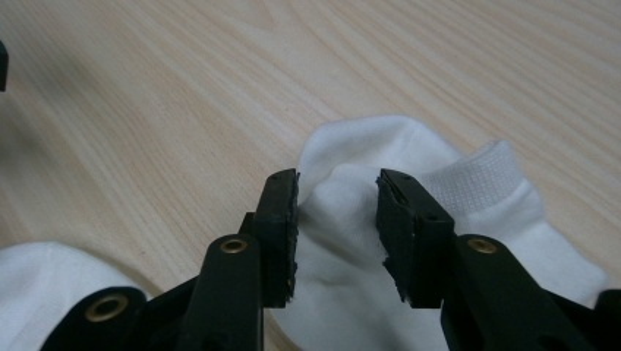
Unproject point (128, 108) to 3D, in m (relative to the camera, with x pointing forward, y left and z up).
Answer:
(0.138, 0.079, 0.029)

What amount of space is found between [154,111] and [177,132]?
0.61 inches

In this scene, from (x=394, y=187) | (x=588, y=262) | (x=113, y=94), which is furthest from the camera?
(x=113, y=94)

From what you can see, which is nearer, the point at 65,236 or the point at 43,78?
the point at 65,236

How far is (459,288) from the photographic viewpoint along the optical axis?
0.063 metres

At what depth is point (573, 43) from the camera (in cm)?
15.8

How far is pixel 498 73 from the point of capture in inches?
5.89

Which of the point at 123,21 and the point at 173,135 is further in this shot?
the point at 123,21

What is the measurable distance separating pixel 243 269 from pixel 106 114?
4.63 inches

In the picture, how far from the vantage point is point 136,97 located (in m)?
0.141

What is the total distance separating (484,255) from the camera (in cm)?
6.3

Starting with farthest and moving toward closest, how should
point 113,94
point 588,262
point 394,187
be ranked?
point 113,94
point 588,262
point 394,187

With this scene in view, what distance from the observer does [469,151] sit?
5.27 inches

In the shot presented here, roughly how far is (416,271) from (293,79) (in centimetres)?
10.4

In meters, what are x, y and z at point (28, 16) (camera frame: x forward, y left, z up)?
(0.157, 0.139, 0.079)

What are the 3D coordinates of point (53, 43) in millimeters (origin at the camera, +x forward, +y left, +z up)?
(151, 123, 63)

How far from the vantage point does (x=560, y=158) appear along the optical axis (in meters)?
0.134

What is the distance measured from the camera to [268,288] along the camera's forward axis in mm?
69

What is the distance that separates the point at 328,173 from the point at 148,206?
72 mm

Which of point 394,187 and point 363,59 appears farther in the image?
point 363,59

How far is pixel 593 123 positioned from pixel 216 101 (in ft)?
0.551

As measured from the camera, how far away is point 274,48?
152 mm

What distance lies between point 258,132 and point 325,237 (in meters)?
0.061
